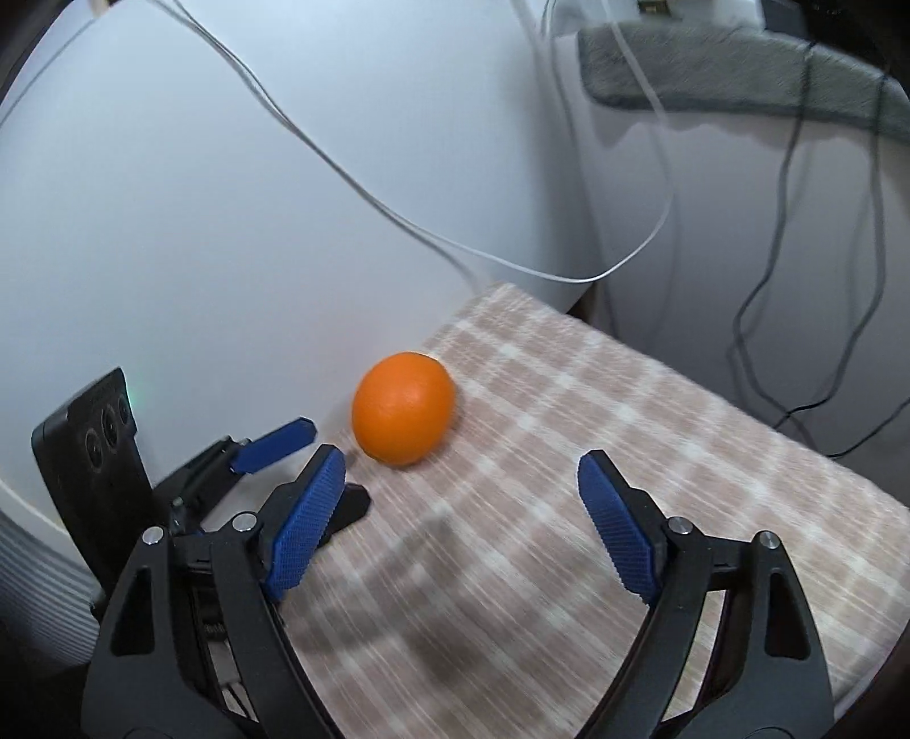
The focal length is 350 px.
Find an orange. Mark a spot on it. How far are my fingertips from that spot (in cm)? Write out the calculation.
Where the fingertips would meet: pixel (460, 455), depth ≈ 12.9 cm
Orange: pixel (402, 411), depth ≈ 20.0 cm
Forward = object depth − fingertip depth = 20.0 − 12.9 = 7.1 cm
Right of the fingertips ≈ -3.3 cm
Down from the fingertips ≈ -0.6 cm
Distance = √(forward² + right² + down²) = √(7.1² + (-3.3)² + (-0.6)²) = 7.9 cm
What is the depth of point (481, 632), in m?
0.142
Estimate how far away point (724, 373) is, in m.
0.357
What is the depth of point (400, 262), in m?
0.262
